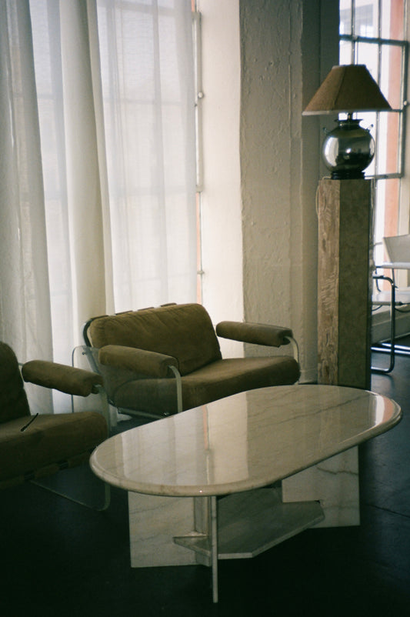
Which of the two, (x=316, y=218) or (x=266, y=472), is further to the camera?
(x=316, y=218)

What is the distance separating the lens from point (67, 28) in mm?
3494

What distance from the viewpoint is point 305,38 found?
4.38m

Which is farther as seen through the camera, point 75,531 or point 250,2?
point 250,2

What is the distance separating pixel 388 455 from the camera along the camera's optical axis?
3.53m

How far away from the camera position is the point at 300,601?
230 centimetres

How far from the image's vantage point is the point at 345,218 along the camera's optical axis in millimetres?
4031

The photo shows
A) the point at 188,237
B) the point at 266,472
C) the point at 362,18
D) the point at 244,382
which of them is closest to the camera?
the point at 266,472

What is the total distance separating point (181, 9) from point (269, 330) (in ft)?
6.05

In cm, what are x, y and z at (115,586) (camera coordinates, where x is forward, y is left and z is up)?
(241, 30, -92)

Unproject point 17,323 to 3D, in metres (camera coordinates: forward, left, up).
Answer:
(3.46, 0.89, -0.07)

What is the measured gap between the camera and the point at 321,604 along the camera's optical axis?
7.49 ft

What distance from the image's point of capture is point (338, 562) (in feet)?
8.30

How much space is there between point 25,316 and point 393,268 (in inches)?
108

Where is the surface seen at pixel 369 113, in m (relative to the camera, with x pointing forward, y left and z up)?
(5.76, -1.31, 1.55)

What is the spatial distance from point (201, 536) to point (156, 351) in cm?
136

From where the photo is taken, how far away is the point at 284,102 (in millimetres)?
4418

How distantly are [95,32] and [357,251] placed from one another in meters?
1.81

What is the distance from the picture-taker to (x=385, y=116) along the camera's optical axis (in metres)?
5.87

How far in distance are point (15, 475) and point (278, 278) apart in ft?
7.91

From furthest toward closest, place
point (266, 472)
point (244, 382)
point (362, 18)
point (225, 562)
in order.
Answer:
point (362, 18), point (244, 382), point (225, 562), point (266, 472)

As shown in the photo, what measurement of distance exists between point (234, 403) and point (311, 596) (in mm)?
834

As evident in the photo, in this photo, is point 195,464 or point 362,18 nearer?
point 195,464
